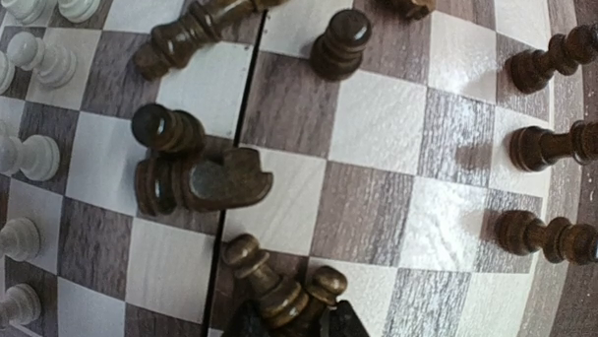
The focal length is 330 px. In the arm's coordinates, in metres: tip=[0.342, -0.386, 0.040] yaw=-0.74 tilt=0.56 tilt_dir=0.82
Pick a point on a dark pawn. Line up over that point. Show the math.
Dark pawn: at (336, 54)
Spot straight below the gripper: (295, 315)
Offset right in the image ≈ 0.011 m
Offset up in the image ≈ 0.076 m
Image right, in the arm's axes = (cos(yaw), sin(yaw)) = (cos(-0.74), sin(-0.74)) = (0.738, -0.674)
Image up, in the arm's axes = (-sin(yaw), cos(yaw)) = (0.674, 0.738)
Move = offset right × image right + offset up × image up = 0.011 × (0.738, -0.674) + 0.076 × (0.674, 0.738) = (0.059, 0.049) m
Target = tip + move = (0.342, -0.386) + (0.059, 0.049) = (0.401, -0.337) m
Length of the move = √(0.059² + 0.049²) = 0.077 m
Lined up before moving (within 0.02 m)? 0.077 ≥ 0.02, so no
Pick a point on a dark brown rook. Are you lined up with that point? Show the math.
Dark brown rook: at (522, 233)
Spot straight below the gripper: (295, 315)
Offset right in the image ≈ 0.077 m
Offset up in the image ≈ 0.023 m
Image right, in the arm's axes = (cos(yaw), sin(yaw)) = (cos(-0.74), sin(-0.74)) = (0.738, -0.674)
Image up, in the arm's axes = (-sin(yaw), cos(yaw)) = (0.674, 0.738)
Move = offset right × image right + offset up × image up = 0.077 × (0.738, -0.674) + 0.023 × (0.674, 0.738) = (0.072, -0.035) m
Target = tip + move = (0.342, -0.386) + (0.072, -0.035) = (0.414, -0.421) m
Length of the move = √(0.072² + (-0.035)²) = 0.080 m
Lined up (within 0.02 m)? 0.080 ≥ 0.02, so no
